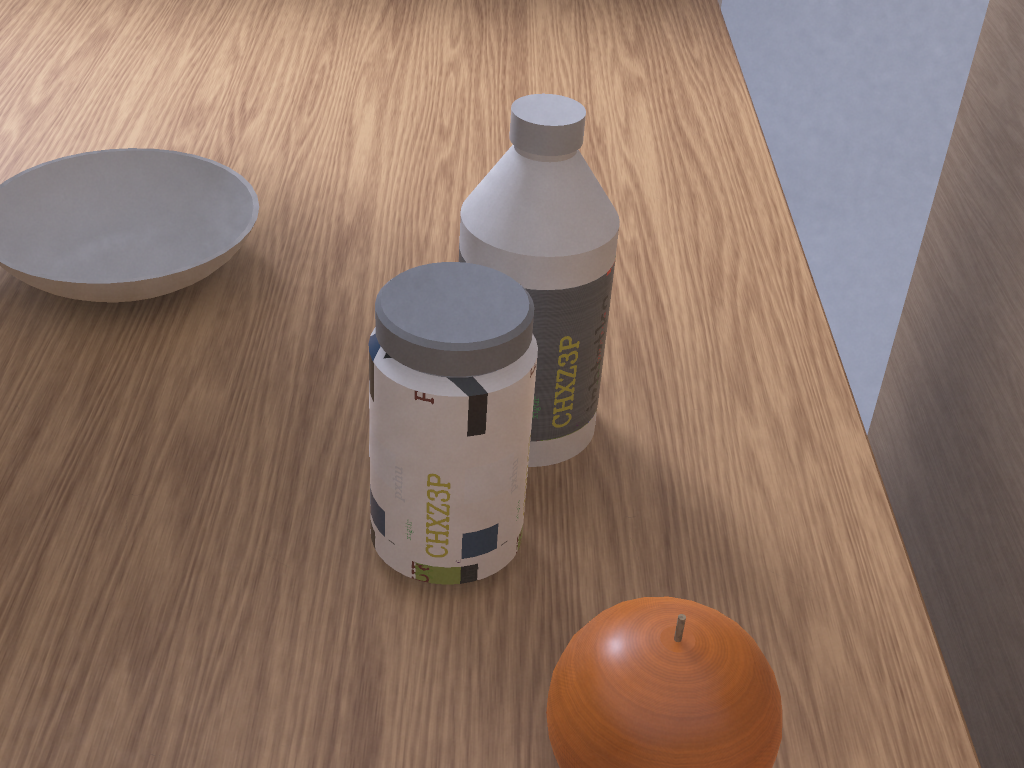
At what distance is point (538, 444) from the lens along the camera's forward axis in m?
0.58

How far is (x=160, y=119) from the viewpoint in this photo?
84.9 centimetres

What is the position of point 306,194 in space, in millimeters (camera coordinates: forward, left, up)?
(779, 123, 113)

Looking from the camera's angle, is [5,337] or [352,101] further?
[352,101]

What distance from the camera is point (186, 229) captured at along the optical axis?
2.391 feet

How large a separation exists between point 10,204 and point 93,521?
0.24 meters

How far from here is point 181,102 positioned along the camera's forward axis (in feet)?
2.86

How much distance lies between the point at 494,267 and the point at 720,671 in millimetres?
200

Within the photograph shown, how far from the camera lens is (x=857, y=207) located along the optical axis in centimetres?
258.8

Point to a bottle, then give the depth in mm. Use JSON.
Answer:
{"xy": [555, 259], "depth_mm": 524}

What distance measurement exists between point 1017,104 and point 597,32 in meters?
0.35

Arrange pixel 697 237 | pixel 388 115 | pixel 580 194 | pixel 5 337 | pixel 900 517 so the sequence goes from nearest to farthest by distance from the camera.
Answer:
pixel 580 194
pixel 5 337
pixel 697 237
pixel 388 115
pixel 900 517

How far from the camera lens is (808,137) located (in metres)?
2.83

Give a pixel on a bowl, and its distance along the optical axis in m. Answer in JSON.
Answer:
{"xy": [123, 223], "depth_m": 0.732}

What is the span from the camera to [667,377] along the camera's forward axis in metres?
0.65

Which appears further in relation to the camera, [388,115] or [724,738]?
[388,115]

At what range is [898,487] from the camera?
1299 mm

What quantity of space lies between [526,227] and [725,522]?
157 millimetres

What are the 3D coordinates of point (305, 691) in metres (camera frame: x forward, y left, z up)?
(0.478, 0.076, -0.113)
